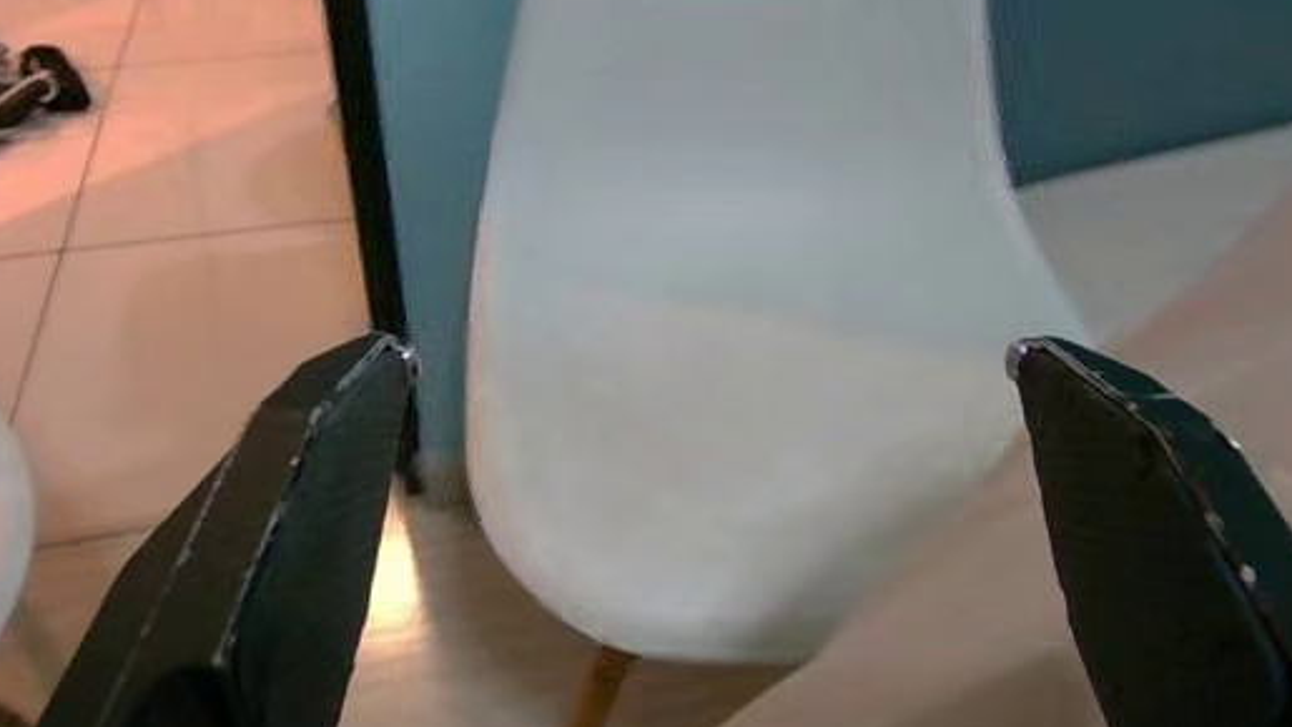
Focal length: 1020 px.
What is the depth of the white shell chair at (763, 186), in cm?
74.7
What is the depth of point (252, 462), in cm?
8.2
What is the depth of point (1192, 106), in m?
0.873
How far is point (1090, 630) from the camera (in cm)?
9.4
